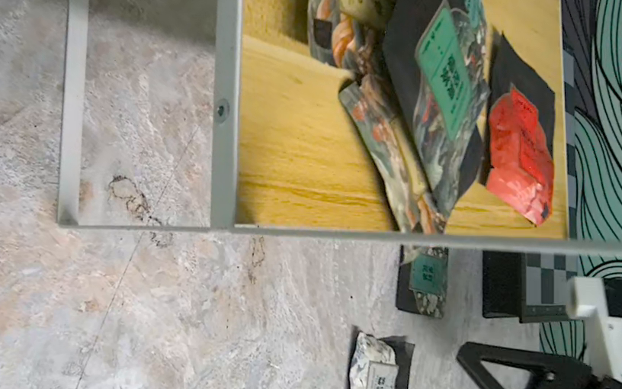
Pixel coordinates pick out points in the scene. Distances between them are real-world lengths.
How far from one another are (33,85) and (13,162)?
0.042m

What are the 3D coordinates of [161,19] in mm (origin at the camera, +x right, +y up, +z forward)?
(-102, 110, 327)

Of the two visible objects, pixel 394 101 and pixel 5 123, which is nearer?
pixel 394 101

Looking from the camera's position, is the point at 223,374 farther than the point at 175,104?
Yes

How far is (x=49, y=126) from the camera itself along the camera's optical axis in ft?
0.884

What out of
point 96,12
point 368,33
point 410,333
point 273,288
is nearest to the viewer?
point 368,33

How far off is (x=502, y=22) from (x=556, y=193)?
0.363 feet

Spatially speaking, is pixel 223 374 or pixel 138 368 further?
pixel 223 374

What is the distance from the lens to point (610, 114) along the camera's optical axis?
0.815 meters

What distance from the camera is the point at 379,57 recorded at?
8.18 inches

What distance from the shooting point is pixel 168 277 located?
0.327 m

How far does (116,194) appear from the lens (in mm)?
300

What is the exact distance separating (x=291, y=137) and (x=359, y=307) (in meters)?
0.317

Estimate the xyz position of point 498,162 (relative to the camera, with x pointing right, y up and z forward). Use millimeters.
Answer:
(94, 16, 289)

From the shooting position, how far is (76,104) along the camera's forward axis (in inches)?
11.02

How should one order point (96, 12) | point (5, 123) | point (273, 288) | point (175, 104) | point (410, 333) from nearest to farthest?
1. point (5, 123)
2. point (96, 12)
3. point (175, 104)
4. point (273, 288)
5. point (410, 333)

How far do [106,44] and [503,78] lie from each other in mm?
233

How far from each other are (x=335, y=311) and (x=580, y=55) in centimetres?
61.7

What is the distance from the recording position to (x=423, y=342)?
0.549 metres

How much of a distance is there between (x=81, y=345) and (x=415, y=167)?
0.206m

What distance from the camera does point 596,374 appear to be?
474 millimetres

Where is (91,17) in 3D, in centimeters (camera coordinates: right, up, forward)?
(-13.4, 10.1, 28.9)

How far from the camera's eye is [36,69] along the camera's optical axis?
0.264 meters
